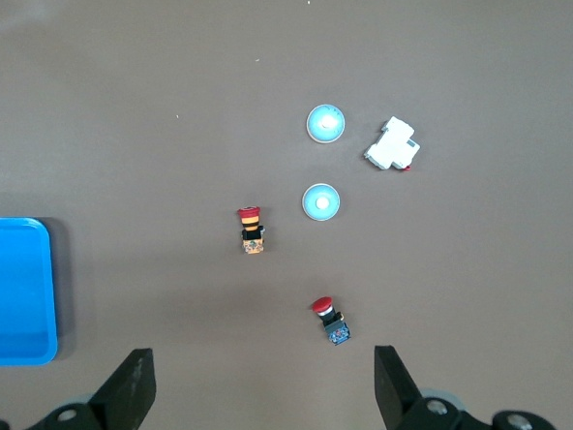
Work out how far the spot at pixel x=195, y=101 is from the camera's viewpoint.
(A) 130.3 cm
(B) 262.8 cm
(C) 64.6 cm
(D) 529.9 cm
C
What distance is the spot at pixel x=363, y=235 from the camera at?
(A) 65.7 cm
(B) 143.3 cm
A
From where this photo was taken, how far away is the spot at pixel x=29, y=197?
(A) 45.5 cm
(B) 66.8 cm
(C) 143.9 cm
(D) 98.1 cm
B
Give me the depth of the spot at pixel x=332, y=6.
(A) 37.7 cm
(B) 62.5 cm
B
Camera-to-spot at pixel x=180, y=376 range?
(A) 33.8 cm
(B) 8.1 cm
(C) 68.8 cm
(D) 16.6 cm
C
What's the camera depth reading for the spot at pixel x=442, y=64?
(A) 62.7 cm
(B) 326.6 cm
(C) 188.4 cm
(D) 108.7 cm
A
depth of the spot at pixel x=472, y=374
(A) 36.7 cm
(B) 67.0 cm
B
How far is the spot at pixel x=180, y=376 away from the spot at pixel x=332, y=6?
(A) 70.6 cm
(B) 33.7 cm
A
